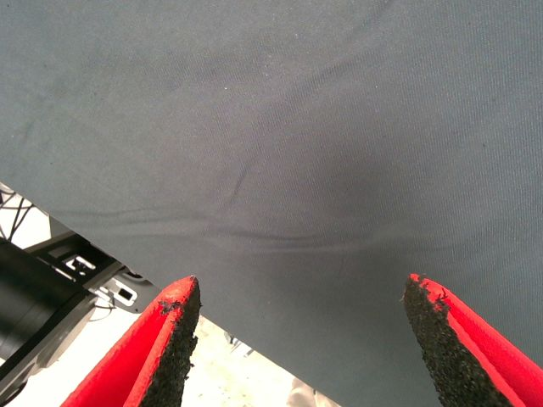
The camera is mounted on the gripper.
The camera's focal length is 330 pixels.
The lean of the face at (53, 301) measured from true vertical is 11 degrees.
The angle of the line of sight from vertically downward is 21 degrees.
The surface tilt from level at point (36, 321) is 58 degrees.
